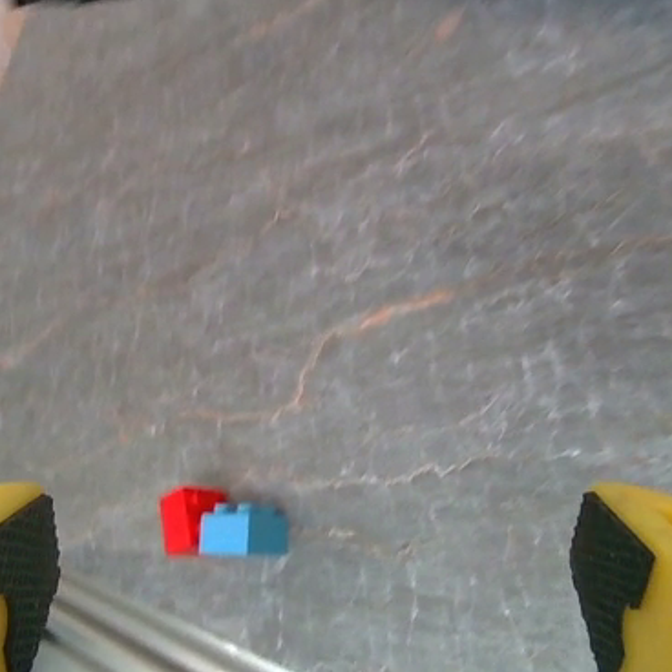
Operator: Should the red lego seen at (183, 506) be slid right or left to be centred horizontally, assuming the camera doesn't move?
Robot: right
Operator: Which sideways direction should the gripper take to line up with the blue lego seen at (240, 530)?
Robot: left
